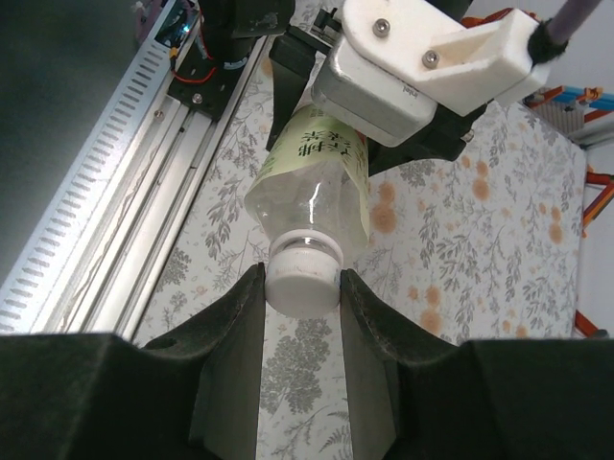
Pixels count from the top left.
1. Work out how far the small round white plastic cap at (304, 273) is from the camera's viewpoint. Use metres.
Roughly 0.140m.
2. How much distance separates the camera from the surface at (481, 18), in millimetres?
Somewhere near 689mm.
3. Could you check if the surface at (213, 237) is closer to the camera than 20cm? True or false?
false
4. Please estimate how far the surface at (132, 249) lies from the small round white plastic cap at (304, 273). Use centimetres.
Roughly 33.8cm in a straight line.
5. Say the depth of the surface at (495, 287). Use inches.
Its depth is about 25.0in.
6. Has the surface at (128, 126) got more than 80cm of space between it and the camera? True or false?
false
